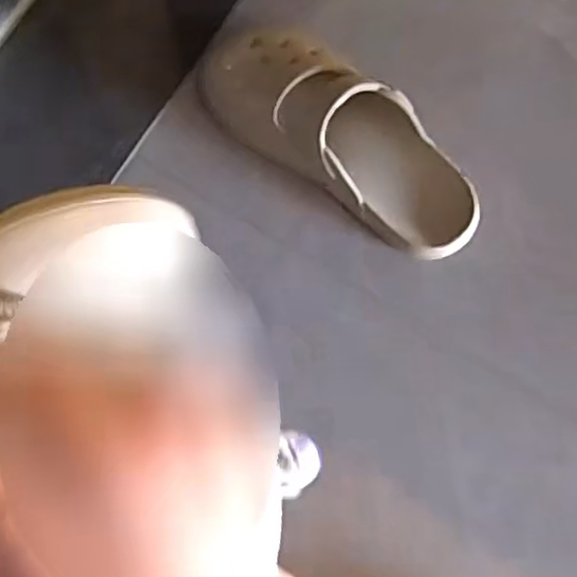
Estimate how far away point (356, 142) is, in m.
0.530
